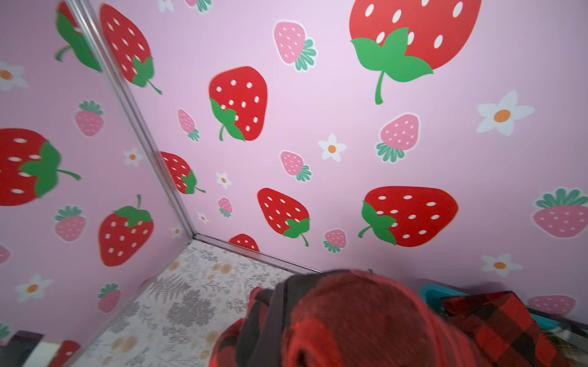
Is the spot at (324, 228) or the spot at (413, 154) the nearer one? the spot at (413, 154)
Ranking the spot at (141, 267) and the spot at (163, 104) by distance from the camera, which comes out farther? the spot at (141, 267)
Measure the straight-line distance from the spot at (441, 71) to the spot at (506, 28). about 77 mm
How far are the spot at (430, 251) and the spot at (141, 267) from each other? about 937 mm
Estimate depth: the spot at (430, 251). about 481 mm
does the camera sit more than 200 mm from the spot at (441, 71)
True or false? true
